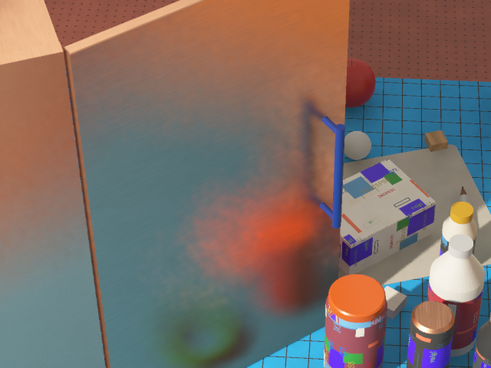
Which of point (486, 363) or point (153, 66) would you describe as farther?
point (486, 363)

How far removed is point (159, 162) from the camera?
1564 millimetres

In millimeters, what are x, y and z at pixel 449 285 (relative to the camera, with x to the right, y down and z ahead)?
(254, 127, 1821)

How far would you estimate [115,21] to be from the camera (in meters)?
3.491

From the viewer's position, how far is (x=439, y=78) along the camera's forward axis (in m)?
3.321

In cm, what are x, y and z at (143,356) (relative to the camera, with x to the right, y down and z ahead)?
(-12.3, 20.8, 175.7)

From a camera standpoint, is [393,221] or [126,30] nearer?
[126,30]

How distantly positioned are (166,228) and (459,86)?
809 millimetres

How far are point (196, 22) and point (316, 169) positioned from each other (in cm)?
32.7

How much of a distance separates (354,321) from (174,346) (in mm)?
222

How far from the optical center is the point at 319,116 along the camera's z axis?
1.672 metres

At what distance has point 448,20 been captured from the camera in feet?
11.395

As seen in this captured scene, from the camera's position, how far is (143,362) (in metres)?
1.765

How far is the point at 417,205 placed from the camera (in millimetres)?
2018

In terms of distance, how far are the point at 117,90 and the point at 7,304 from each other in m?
0.305

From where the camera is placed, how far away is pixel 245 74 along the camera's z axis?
155.9cm

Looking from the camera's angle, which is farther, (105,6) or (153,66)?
(105,6)
